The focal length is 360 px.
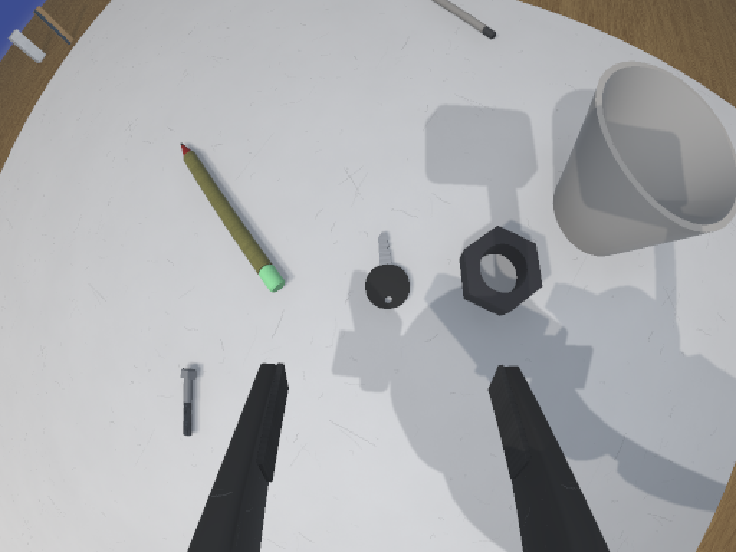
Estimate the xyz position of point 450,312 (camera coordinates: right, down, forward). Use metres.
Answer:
(0.044, 0.020, 0.190)

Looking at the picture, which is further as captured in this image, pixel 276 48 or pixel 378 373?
pixel 276 48

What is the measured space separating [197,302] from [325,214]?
9.7cm

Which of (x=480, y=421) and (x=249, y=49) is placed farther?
(x=249, y=49)

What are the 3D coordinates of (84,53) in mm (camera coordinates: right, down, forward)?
(-370, -290, 305)

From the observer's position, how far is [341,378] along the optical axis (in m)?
0.190

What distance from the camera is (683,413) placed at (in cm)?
15.6

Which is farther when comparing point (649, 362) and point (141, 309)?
point (141, 309)

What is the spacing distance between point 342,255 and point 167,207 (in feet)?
0.445

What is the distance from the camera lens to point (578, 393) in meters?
0.171

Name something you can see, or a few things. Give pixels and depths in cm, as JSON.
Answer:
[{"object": "key", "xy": [387, 281], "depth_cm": 19.4}, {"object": "cup", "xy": [657, 155], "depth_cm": 14.6}, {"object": "bolt", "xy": [187, 398], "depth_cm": 19.1}, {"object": "pen", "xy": [233, 222], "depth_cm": 20.6}, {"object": "nut", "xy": [518, 258], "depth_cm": 17.8}]

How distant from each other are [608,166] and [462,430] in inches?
5.73

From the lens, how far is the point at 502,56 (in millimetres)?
218

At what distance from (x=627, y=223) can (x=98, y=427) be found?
349 millimetres

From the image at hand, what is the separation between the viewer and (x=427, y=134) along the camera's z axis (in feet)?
0.695

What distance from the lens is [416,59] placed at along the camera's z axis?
225 mm

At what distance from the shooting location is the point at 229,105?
0.781ft

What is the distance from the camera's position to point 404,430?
7.10 inches
